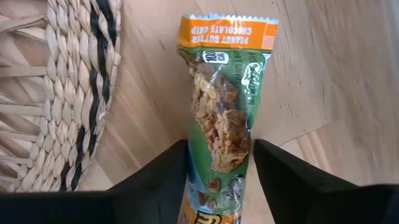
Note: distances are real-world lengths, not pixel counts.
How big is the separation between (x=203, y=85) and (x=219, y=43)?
0.057 feet

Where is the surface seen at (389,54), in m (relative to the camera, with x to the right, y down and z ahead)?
(0.090, -0.028, 0.097)

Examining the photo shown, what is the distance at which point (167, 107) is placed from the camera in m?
0.106

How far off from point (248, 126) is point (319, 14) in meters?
0.062

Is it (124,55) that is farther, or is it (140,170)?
(124,55)

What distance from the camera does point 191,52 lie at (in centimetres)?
8.0

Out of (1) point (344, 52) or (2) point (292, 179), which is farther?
(1) point (344, 52)

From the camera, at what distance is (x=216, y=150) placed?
0.088m

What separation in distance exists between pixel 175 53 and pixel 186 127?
3.9 cm

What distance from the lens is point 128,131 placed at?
0.110m

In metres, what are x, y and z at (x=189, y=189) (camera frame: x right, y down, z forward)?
(-0.006, 0.037, 0.098)

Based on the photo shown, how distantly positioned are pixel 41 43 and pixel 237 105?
0.095 m

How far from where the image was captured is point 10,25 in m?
0.092

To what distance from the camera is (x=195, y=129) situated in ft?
0.291

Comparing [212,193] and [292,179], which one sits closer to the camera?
[292,179]

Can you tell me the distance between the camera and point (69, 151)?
10.8 cm

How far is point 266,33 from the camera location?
79 mm
